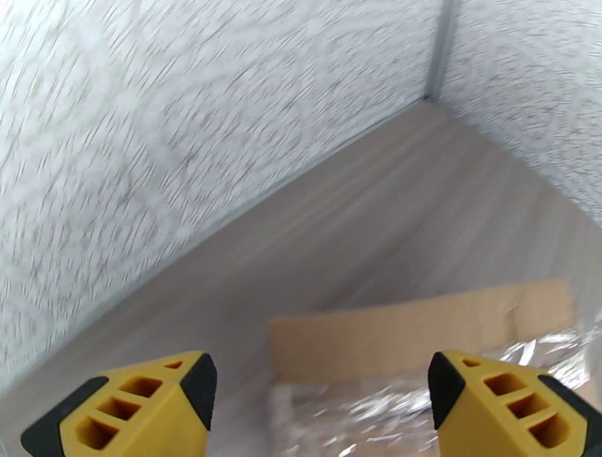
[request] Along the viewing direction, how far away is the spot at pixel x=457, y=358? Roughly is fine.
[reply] 8 centimeters.
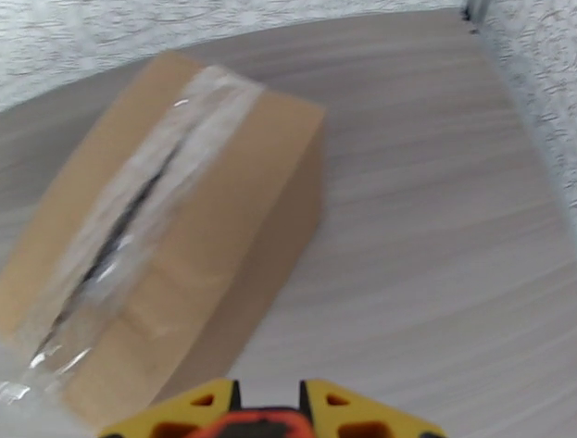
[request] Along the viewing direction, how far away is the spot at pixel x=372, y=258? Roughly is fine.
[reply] 35 centimeters.
